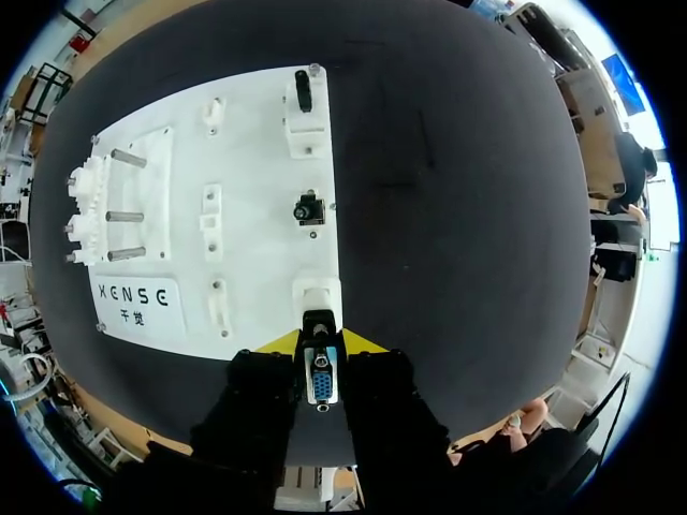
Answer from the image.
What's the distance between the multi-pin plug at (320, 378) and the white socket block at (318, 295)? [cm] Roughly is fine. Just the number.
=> 5
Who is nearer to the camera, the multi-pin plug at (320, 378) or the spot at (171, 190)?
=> multi-pin plug at (320, 378)
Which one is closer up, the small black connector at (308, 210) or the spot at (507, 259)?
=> small black connector at (308, 210)
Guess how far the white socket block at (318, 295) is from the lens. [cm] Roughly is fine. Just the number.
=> 13
